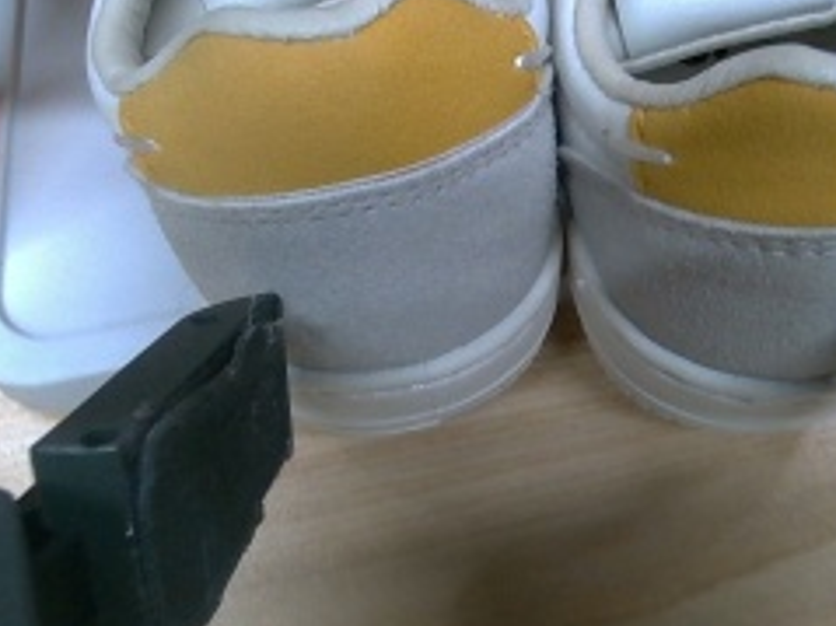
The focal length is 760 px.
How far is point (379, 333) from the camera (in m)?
0.098
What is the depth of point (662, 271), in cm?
9.4
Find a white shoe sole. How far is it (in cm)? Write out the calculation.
Position in the image: (397, 400)
Edges: (313, 422), (556, 306)
Span in the image = sqrt((556 - 313)^2 + (422 - 306)^2) = 269 px
Actual span: about 4.0 cm
Distance from the camera = focal length * actual span / span in the image = 760 * 4.0 / 269 = 11.3 cm
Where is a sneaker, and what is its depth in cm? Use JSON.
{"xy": [316, 40], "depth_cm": 7.6}
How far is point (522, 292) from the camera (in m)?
0.105
